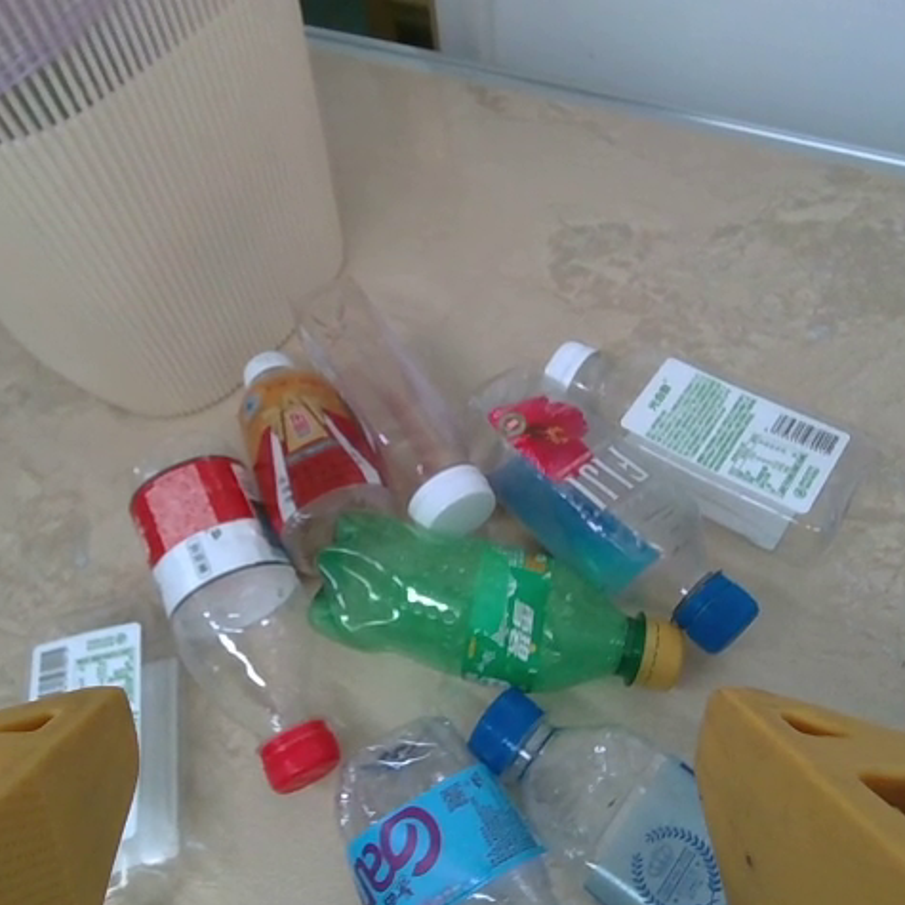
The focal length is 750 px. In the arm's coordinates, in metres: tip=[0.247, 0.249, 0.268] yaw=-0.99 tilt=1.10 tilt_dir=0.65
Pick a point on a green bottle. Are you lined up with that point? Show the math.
Green bottle: pixel (473, 601)
Spot straight below the gripper: (500, 896)
Error right in the picture ≈ -0.005 m
Error up in the picture ≈ 0.106 m
Picture right, in the arm's axes = (cos(yaw), sin(yaw)) = (cos(-0.99), sin(-0.99)) = (0.549, -0.836)
Picture up, in the arm's axes = (-sin(yaw), cos(yaw)) = (0.836, 0.549)
Move = error right × picture right + error up × picture up = -0.005 × (0.549, -0.836) + 0.106 × (0.836, 0.549) = (0.086, 0.062) m
Goal = tip + move = (0.247, 0.249) + (0.086, 0.062) = (0.333, 0.311) m
Distance to move = √(0.086² + 0.062²) = 0.106 m
Lined up (within 0.02 m)? 0.106 ≥ 0.02, so no
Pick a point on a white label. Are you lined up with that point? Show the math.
White label: pixel (740, 448)
Spot straight below the gripper: (500, 896)
Error right in the picture ≈ 0.123 m
Error up in the picture ≈ 0.182 m
Picture right, in the arm's axes = (cos(yaw), sin(yaw)) = (cos(-0.99), sin(-0.99)) = (0.549, -0.836)
Picture up, in the arm's axes = (-sin(yaw), cos(yaw)) = (0.836, 0.549)
Move = error right × picture right + error up × picture up = 0.123 × (0.549, -0.836) + 0.182 × (0.836, 0.549) = (0.220, -0.003) m
Goal = tip + move = (0.247, 0.249) + (0.220, -0.003) = (0.467, 0.246) m
Distance to move = √(0.220² + (-0.003)²) = 0.220 m
Lined up (within 0.02 m)? 0.220 ≥ 0.02, so no
